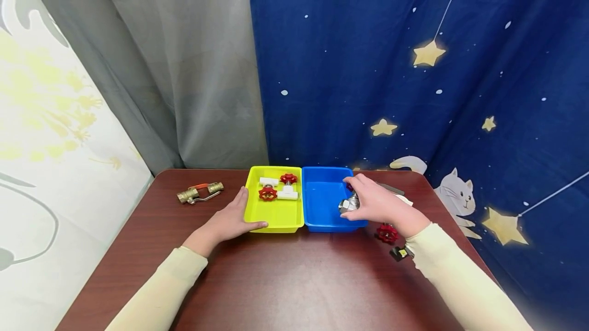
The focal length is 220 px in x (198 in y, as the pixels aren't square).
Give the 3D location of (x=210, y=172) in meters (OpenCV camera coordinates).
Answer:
(-0.333, 0.030, 0.808)

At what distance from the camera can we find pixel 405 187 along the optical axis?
2.549ft

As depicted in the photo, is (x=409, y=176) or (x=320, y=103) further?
(x=409, y=176)

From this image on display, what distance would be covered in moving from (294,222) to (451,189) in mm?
507

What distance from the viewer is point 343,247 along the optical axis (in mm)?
594

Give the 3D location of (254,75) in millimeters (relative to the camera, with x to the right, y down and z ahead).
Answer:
(-118, -259, 562)

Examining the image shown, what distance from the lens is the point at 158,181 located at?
2.435 feet

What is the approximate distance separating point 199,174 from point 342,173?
521 millimetres

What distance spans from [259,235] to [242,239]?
0.159 ft

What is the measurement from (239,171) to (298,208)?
285mm

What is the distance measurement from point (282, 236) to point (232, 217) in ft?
0.525

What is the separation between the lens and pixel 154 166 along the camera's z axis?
2.491ft

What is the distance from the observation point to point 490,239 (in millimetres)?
566

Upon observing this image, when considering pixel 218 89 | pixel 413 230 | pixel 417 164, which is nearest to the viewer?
pixel 413 230

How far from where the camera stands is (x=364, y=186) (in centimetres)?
50.4

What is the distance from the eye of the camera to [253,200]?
69.7cm

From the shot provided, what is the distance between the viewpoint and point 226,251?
0.565 m

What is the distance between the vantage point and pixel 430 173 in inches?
32.93

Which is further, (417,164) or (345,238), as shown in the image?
(417,164)

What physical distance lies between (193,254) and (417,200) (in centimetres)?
67.8

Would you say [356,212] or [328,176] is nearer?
[356,212]

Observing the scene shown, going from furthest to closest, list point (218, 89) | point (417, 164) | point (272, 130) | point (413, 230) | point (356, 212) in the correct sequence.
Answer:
point (417, 164)
point (272, 130)
point (218, 89)
point (356, 212)
point (413, 230)

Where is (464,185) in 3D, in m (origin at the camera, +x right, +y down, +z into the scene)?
(0.481, 0.068, 0.636)
